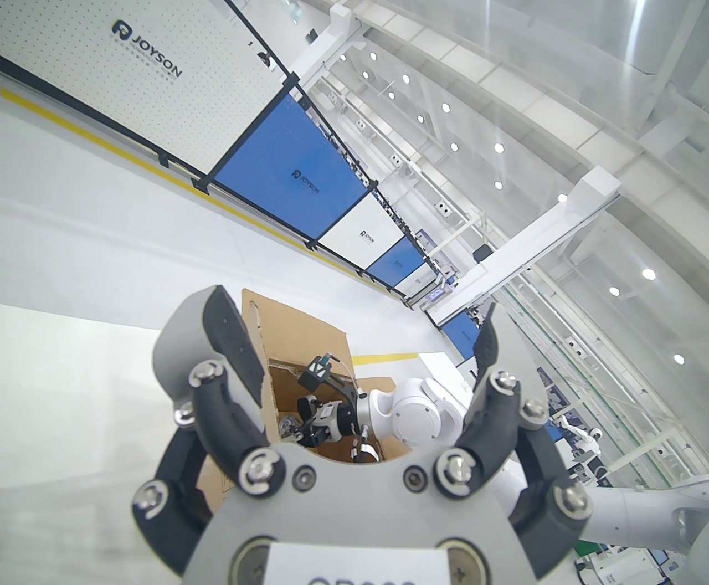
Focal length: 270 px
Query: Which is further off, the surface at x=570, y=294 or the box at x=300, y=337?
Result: That would be the surface at x=570, y=294.
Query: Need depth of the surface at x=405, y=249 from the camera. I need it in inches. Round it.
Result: It's roughly 181 in from the lens.
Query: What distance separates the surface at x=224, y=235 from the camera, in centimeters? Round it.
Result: Its depth is about 205 cm.
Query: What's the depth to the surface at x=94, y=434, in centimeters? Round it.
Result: I'd estimate 32 cm.
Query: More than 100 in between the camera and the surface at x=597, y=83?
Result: yes
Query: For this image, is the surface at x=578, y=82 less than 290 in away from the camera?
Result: yes
